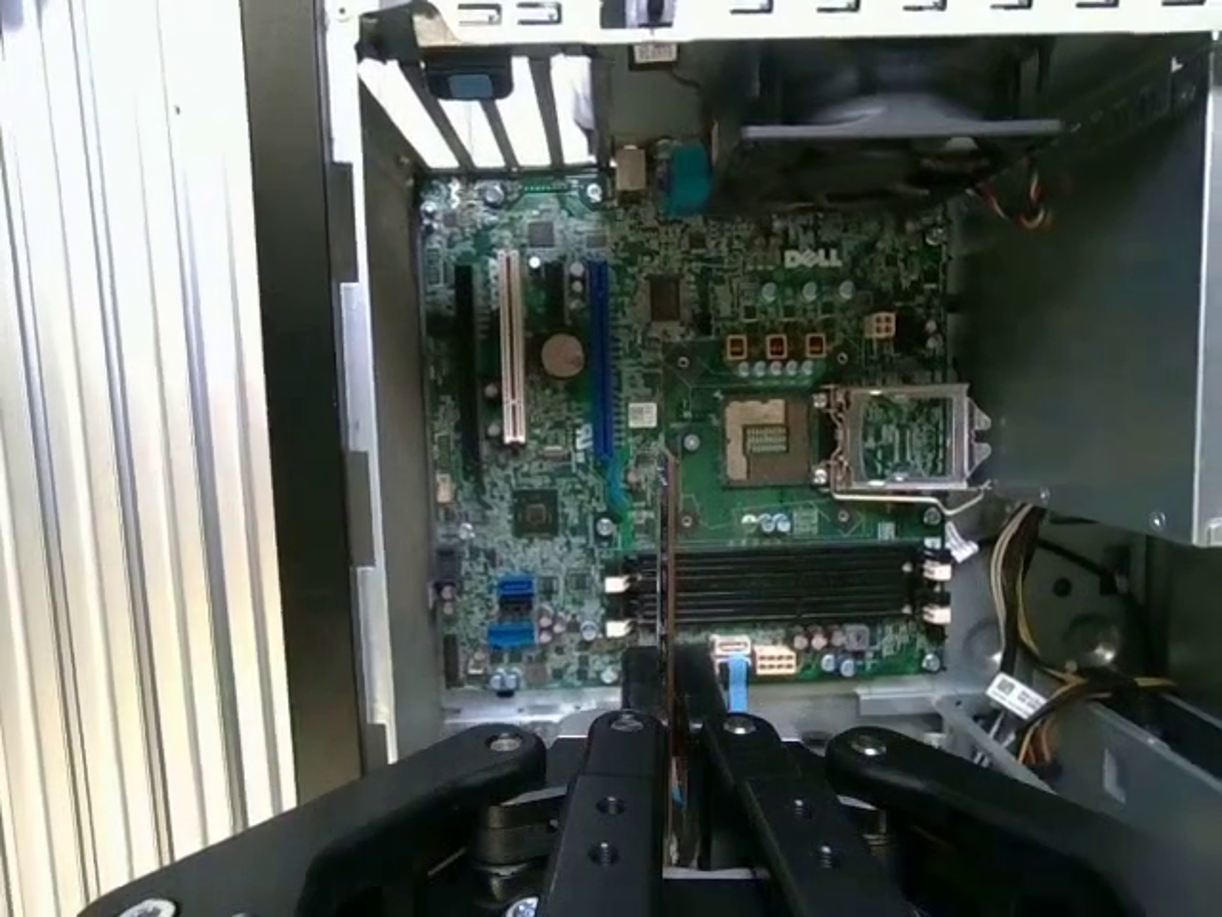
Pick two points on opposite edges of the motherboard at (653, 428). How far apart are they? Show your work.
True span ~ 24.4 cm
Edge pixels: (430, 438), (952, 417)
Span in the image = sqrt((952 - 430)**2 + (438 - 417)**2) = 522 px
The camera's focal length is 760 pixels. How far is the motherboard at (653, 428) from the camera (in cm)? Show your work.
Distance from the camera = focal length * true span / span in the image = 760 * 24.4 / 522 = 35.5 cm
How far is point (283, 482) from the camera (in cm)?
19.9
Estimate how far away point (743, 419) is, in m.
0.355
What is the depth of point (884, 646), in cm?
36.8
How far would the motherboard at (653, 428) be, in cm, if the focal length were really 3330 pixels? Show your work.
Distance from the camera = focal length * true span / span in the image = 3330 * 24.4 / 522 = 155.7 cm
